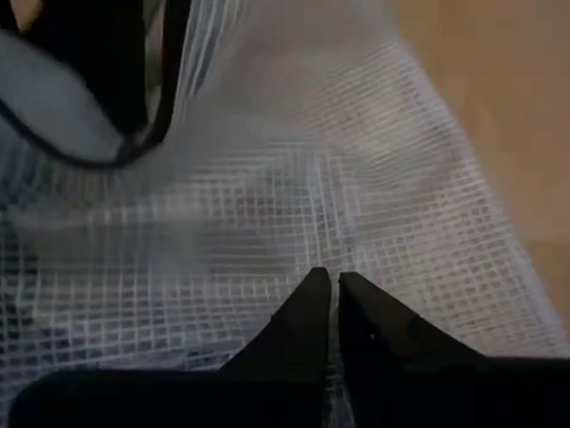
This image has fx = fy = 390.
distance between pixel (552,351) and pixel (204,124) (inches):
5.3
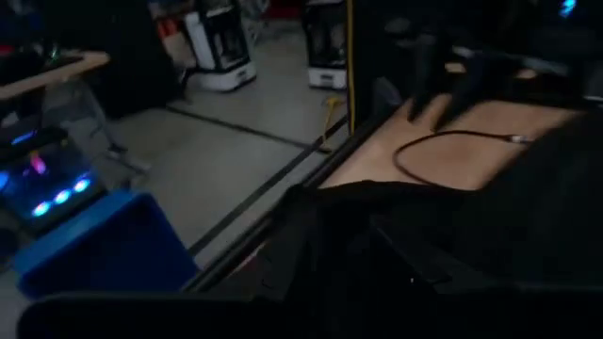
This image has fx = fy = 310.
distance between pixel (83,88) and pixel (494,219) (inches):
103.7
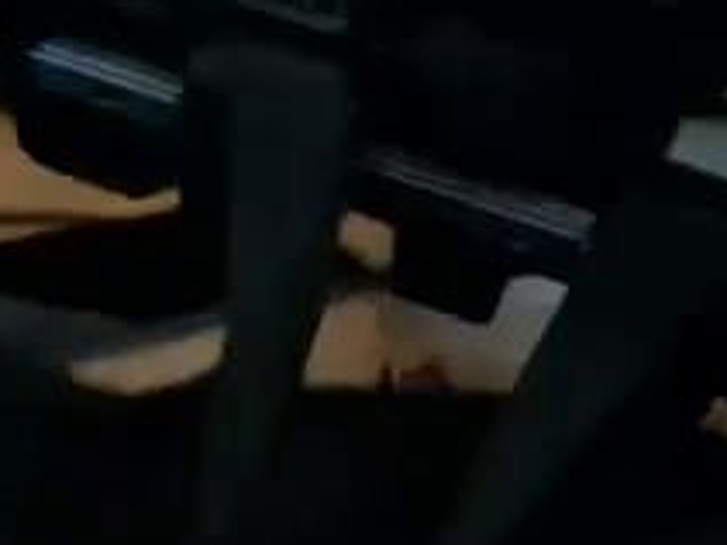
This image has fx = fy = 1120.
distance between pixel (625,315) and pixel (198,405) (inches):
6.0
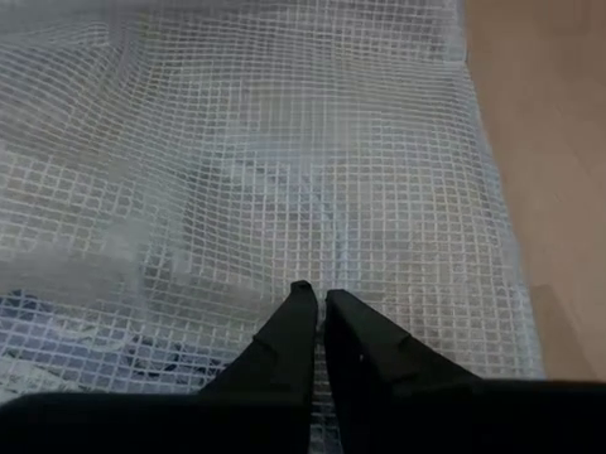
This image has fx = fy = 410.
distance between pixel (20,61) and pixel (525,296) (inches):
6.9
